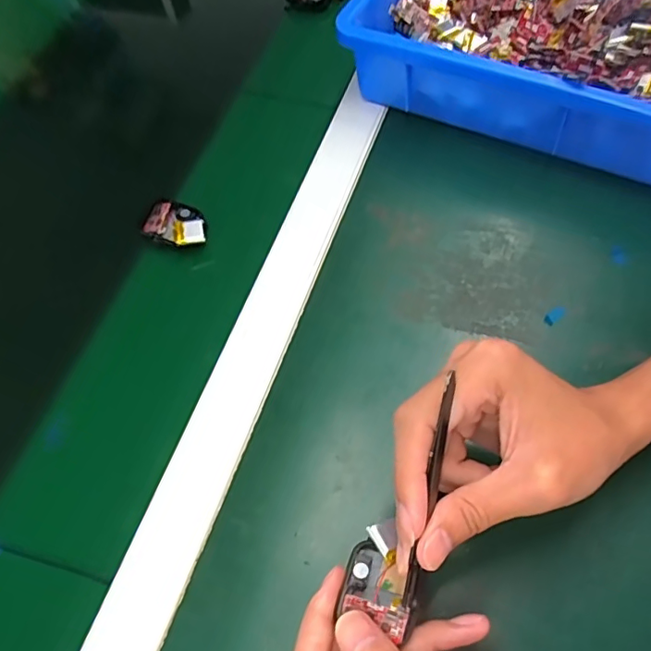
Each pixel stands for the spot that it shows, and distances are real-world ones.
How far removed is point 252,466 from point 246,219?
0.214m

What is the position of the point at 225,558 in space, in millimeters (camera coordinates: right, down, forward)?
(-56, 133, 294)

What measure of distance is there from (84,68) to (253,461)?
1145 millimetres

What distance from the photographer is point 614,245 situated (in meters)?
0.386

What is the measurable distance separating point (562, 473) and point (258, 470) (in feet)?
0.593

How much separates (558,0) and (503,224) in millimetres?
192

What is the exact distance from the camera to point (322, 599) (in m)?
0.229

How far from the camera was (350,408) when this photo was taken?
0.336 m

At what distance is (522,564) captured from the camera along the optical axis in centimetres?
27.2

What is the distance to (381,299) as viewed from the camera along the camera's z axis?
37.7 centimetres

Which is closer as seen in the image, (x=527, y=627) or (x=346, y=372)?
(x=527, y=627)

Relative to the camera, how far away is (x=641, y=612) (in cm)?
24.8

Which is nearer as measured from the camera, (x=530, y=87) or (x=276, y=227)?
(x=530, y=87)

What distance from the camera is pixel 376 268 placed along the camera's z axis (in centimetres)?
39.4

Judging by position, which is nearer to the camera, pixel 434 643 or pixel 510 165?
pixel 434 643

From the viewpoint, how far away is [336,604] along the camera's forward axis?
227 mm

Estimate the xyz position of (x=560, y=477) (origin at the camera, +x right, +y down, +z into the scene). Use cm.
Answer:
(9.9, 6.4, 20.8)

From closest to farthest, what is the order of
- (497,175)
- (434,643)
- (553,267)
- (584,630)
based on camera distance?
(434,643), (584,630), (553,267), (497,175)

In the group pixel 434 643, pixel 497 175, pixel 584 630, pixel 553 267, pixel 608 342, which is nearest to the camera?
pixel 434 643

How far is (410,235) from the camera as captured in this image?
0.411 m

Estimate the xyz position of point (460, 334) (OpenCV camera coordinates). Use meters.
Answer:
(0.093, 0.008, 0.359)

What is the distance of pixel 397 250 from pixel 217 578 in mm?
253

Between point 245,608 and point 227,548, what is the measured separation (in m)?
0.035
